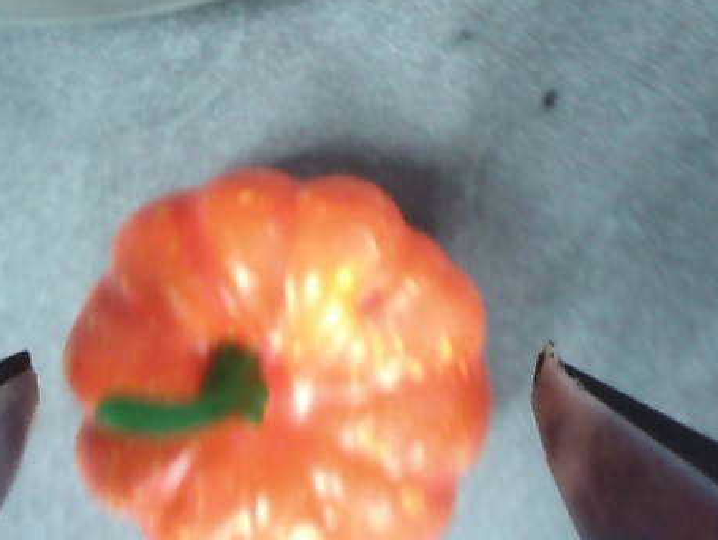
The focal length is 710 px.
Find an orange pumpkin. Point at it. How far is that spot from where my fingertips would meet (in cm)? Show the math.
Where the fingertips would meet: at (287, 371), depth ≈ 13.4 cm
Orange pumpkin: at (272, 358), depth ≈ 12.3 cm
Ahead = object depth - fingertip depth = 12.3 - 13.4 = -1.1 cm
Right of the fingertips ≈ -0.2 cm
Down from the fingertips ≈ -0.4 cm
Distance = √(ahead² + right² + down²) = √((-1.1)² + (-0.2)² + (-0.4)²) = 1.2 cm
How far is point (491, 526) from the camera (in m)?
0.174
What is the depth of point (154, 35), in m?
0.173
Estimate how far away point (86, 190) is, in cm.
17.7
